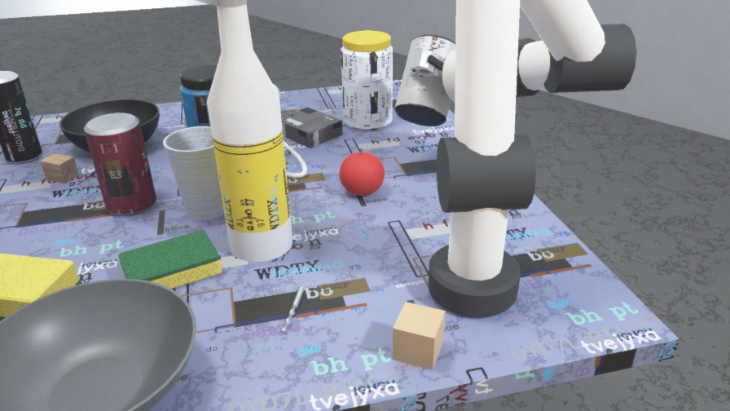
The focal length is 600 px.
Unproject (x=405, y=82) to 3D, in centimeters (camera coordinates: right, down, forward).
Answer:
(5.6, -17.0, 82.9)

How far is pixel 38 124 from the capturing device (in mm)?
1069

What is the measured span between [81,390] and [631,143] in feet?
7.813

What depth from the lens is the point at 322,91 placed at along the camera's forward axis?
3.905 ft

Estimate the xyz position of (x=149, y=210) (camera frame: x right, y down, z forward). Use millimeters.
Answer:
(-289, 7, 804)

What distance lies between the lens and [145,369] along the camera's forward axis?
1.806 ft

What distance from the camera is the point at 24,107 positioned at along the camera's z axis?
90.7 cm

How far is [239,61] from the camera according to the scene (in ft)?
1.967

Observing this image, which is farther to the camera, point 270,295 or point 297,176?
point 297,176

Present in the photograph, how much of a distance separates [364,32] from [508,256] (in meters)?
0.520

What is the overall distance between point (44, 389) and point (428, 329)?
0.346 meters

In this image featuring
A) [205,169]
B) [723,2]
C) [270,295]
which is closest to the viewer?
[270,295]

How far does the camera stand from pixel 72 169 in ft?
2.892

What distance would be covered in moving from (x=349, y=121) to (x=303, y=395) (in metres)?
0.583

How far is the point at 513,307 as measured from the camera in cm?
62.4

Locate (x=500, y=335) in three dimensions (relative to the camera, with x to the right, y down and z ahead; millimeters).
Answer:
(133, 127, 588)

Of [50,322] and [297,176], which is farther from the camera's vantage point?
[297,176]

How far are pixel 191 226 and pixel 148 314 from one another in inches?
8.01

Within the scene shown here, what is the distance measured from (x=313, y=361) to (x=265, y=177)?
20.6 cm

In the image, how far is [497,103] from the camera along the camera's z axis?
20.84 inches

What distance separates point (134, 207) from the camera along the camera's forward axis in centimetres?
78.7

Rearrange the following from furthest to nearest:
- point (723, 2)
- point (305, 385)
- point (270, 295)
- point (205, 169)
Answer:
point (723, 2)
point (205, 169)
point (270, 295)
point (305, 385)

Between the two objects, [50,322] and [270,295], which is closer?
[50,322]
